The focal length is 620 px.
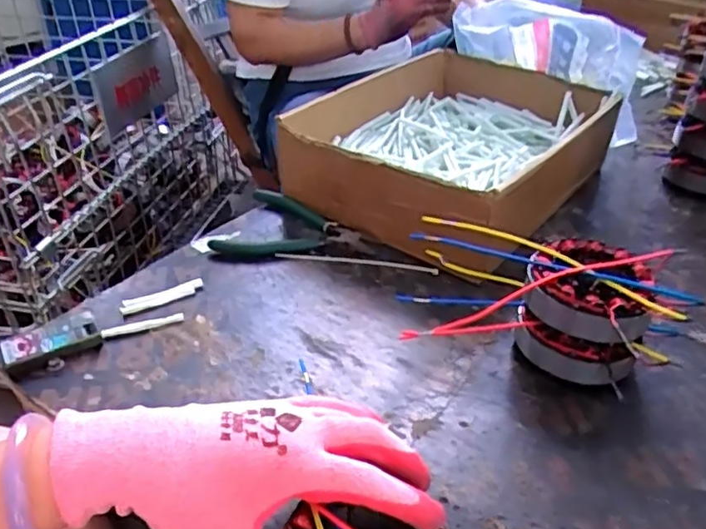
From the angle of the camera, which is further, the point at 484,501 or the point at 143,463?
the point at 484,501

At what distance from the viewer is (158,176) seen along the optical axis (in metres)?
1.26

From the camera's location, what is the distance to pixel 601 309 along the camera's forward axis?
40.3 cm

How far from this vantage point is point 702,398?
0.44 meters

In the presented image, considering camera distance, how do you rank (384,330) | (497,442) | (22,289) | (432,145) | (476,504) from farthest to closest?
1. (22,289)
2. (432,145)
3. (384,330)
4. (497,442)
5. (476,504)

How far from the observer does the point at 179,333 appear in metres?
0.49

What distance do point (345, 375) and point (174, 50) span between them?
3.186 feet

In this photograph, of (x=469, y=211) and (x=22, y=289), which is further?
(x=22, y=289)

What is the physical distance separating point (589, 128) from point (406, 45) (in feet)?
2.11

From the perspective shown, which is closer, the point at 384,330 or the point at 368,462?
the point at 368,462

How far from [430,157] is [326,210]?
0.399 feet

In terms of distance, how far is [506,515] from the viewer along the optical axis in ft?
1.18

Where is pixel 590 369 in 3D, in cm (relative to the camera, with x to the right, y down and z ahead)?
(16.5, 7.3, 42.9)

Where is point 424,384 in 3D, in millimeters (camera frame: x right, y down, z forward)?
(51, 86, 445)

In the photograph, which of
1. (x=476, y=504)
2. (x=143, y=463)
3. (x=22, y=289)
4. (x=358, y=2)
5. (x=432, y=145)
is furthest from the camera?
(x=358, y=2)

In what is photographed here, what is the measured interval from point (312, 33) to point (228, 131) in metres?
0.50

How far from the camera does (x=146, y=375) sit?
0.45m

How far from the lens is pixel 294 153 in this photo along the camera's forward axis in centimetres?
59.5

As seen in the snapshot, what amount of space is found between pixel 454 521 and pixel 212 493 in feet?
0.50

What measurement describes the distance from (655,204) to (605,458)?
14.48 inches

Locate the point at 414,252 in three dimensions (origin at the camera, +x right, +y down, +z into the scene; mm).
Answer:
(54, -11, 548)

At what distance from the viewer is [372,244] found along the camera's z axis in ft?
1.90

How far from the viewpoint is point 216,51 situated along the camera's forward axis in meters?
1.33
